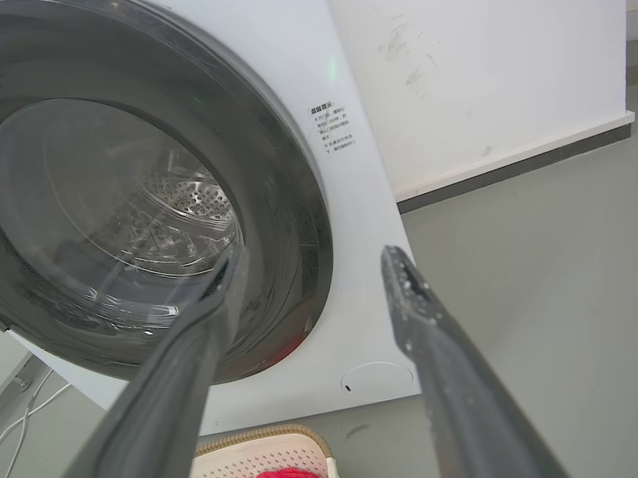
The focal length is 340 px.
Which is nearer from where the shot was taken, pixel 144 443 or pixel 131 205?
pixel 144 443

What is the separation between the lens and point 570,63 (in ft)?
2.674

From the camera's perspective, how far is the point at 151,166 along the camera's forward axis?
402 millimetres

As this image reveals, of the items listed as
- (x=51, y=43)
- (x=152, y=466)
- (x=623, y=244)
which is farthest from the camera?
(x=623, y=244)

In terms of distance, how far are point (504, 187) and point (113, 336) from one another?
0.992 m

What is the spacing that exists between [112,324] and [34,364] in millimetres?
1144

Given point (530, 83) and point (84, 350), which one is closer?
point (84, 350)

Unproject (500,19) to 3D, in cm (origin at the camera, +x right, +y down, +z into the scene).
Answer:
(41.0, -49.8, 76.6)

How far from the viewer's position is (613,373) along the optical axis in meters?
0.501

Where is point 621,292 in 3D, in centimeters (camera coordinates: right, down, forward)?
(52.4, 9.3, 59.0)

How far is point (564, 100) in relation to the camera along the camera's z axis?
866 mm

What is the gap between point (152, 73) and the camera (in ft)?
0.852

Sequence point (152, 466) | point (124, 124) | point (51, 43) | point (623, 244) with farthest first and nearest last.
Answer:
point (623, 244) → point (124, 124) → point (51, 43) → point (152, 466)

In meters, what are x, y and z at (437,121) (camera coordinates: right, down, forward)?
(0.313, -0.312, 0.907)

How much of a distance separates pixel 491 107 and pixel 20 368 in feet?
5.616

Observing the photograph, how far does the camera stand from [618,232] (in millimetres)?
687

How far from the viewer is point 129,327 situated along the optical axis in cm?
46.9

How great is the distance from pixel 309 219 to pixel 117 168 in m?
0.259

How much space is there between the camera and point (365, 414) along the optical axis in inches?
24.03

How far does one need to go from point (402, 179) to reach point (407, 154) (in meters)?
0.078

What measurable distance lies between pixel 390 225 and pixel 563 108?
81.0 cm

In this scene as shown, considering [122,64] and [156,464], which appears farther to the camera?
[122,64]

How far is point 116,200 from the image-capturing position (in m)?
0.432
